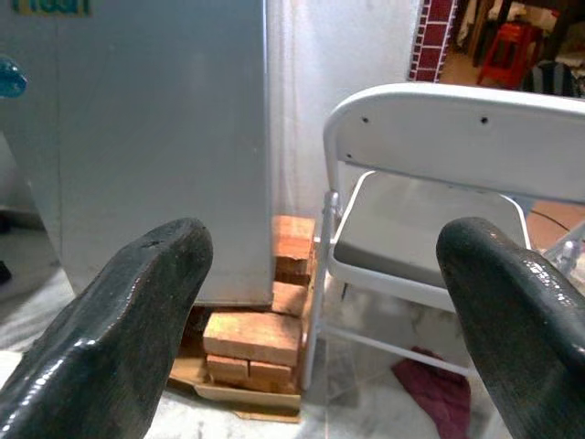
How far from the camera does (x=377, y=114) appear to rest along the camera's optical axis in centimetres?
50.0

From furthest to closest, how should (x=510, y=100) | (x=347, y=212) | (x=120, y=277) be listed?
(x=347, y=212) > (x=510, y=100) > (x=120, y=277)

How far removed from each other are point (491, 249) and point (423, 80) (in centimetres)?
94.5

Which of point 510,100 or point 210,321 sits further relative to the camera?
point 210,321

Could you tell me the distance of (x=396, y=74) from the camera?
922 millimetres

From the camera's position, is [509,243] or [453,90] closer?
[509,243]

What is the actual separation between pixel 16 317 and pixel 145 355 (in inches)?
51.61

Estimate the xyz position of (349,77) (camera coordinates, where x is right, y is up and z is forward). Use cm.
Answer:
(14.4, 35.5, 94.0)

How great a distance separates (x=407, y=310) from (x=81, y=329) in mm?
1144

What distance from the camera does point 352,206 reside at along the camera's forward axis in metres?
0.836

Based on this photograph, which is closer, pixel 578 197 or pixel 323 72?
pixel 578 197

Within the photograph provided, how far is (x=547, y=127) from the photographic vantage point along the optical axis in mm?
430

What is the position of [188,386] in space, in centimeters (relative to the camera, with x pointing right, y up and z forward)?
(-25.2, -40.9, 88.3)

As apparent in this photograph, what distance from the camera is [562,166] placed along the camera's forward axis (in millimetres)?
475

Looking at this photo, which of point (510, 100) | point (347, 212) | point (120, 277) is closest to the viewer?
point (120, 277)

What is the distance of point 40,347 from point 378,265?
67.7cm

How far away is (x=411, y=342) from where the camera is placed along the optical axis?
3.333 feet

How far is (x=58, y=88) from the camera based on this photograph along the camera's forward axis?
1.880 ft

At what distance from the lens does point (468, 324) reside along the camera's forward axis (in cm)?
8.8

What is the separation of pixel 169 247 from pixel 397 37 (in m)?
0.949

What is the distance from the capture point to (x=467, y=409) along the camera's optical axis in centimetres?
85.5

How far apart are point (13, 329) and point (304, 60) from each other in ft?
3.599

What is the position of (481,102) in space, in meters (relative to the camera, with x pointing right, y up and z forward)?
(0.221, 0.133, 0.431)
